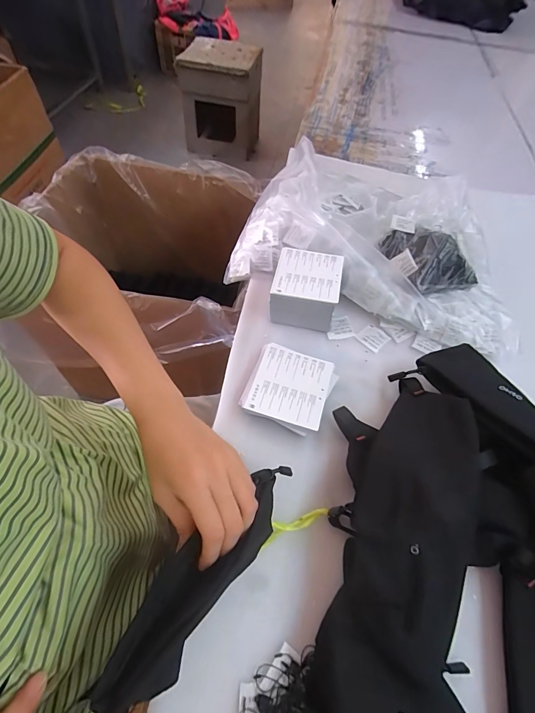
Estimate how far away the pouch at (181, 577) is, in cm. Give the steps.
Edges: (268, 469), (112, 712)
True size: about 23.6 cm
Size in the image = sqrt((268 - 112)^2 + (712 - 469)^2) = 289 px
Focal length: about 350 px
Distance from the camera = focal length * true size / size in the image = 350 * 23.6 / 289 = 28.6 cm
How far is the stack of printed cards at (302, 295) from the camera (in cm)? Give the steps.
Edges: (312, 252), (298, 327)
True size: about 11.4 cm
Size in the image = sqrt((312 - 298)^2 + (327 - 252)^2) = 76 px
Distance from the camera = focal length * true size / size in the image = 350 * 11.4 / 76 = 52.5 cm
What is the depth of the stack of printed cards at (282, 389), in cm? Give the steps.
Edges: (251, 374), (325, 402)
True size: about 9.9 cm
Size in the image = sqrt((325 - 251)^2 + (402 - 374)^2) = 79 px
Distance from the camera = focal length * true size / size in the image = 350 * 9.9 / 79 = 43.9 cm
